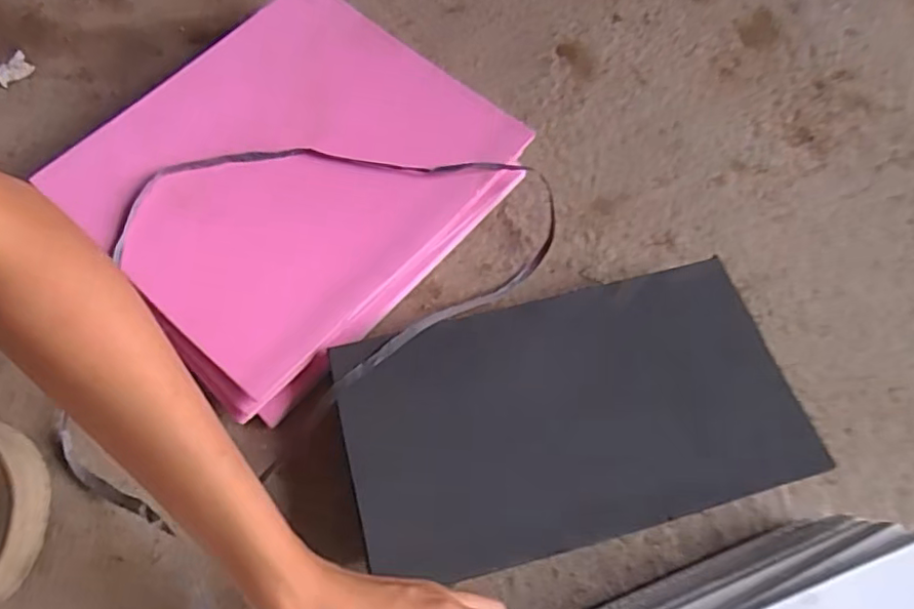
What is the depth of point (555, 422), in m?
0.381
